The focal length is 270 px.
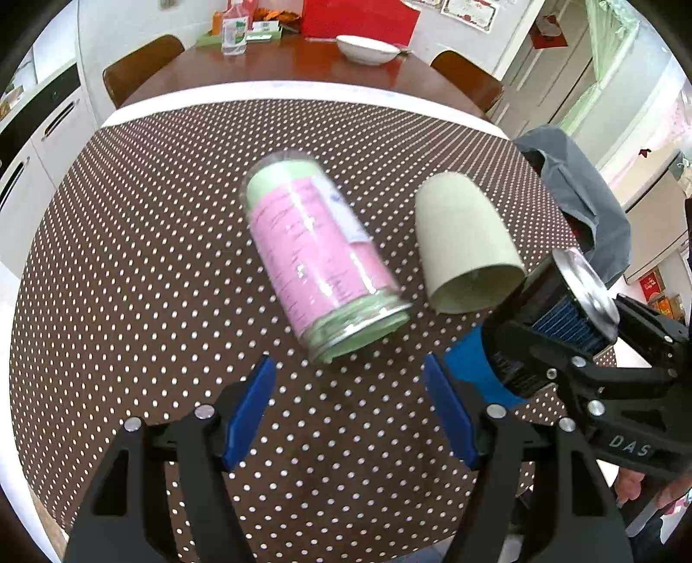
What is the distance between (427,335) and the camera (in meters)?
0.200

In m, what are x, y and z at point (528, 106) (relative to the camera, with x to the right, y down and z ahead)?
(1.443, -1.462, 1.368)

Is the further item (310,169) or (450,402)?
(310,169)

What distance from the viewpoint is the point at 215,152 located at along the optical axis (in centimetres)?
23.9

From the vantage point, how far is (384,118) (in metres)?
0.334

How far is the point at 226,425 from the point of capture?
6.9cm

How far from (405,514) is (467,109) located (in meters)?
0.702

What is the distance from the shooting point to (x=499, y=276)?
195mm

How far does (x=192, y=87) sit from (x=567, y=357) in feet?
1.932

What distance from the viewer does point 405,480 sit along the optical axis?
14.8cm

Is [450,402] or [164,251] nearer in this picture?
[450,402]

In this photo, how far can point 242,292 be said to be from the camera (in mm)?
182

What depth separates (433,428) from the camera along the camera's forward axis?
0.553ft

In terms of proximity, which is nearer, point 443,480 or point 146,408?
point 146,408

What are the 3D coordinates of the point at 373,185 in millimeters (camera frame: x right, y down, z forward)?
(26, -107, 258)

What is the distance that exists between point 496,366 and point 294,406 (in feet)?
0.414

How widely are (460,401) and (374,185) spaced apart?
229 mm

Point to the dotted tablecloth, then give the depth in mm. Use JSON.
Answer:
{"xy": [152, 260], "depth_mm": 175}
